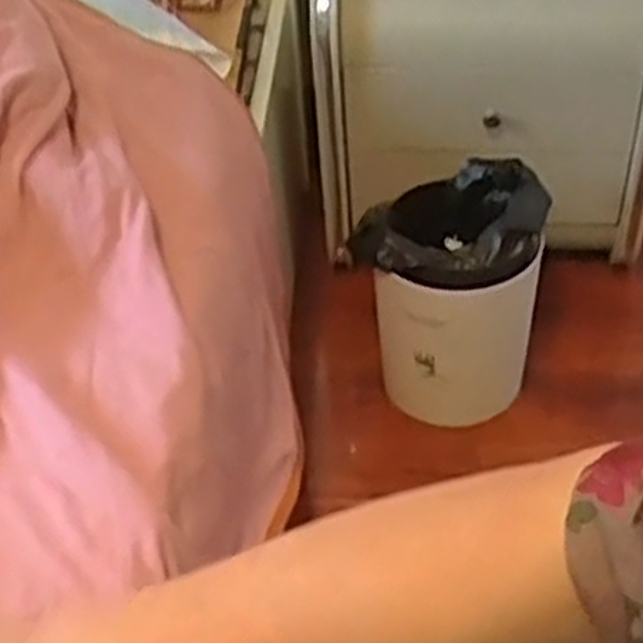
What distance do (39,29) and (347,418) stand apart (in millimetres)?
658

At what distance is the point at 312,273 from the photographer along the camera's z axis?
1.612 m

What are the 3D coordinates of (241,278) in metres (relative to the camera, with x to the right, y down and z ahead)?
(-0.082, -0.044, 1.101)

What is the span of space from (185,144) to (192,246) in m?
0.153

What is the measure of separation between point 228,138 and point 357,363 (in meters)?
0.392

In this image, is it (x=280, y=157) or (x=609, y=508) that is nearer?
(x=609, y=508)

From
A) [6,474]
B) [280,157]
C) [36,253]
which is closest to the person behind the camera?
[6,474]

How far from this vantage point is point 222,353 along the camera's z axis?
102.1 centimetres

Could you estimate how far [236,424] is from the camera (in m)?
1.035

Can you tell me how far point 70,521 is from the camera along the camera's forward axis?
32.98 inches

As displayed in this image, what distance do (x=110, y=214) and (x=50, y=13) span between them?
13.62 inches

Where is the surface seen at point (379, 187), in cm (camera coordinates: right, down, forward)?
(8.6, -19.7, 156.3)

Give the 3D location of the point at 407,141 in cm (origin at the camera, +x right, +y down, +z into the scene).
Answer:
(12.4, -25.5, 151.7)

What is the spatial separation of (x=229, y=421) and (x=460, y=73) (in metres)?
0.713

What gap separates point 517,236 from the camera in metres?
1.338

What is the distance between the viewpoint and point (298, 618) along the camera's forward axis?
1.229ft

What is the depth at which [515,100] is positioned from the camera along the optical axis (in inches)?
59.06

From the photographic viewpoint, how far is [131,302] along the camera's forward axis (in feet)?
3.268

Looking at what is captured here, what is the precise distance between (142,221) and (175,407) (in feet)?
0.743

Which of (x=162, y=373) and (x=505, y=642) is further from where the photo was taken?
(x=162, y=373)

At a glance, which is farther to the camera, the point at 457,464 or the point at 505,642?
the point at 457,464

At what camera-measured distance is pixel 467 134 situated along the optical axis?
4.875 feet

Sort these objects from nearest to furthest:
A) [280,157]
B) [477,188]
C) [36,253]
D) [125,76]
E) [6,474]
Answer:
[6,474] → [36,253] → [125,76] → [477,188] → [280,157]
